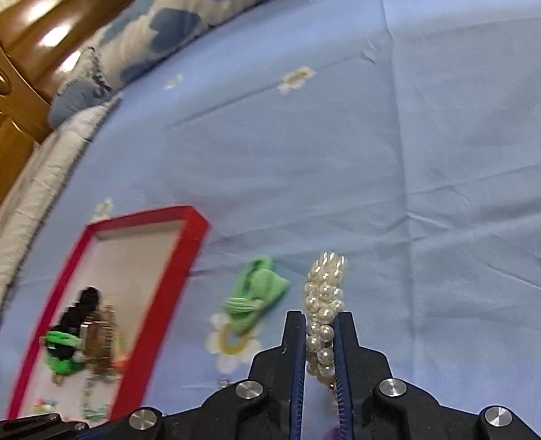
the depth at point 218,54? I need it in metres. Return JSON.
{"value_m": 0.605}
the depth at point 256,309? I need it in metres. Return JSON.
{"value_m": 0.212}
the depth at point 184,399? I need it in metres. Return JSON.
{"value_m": 0.209}
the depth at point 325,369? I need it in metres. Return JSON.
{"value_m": 0.113}
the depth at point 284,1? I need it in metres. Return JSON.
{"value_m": 0.629}
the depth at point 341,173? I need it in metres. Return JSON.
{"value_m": 0.258}
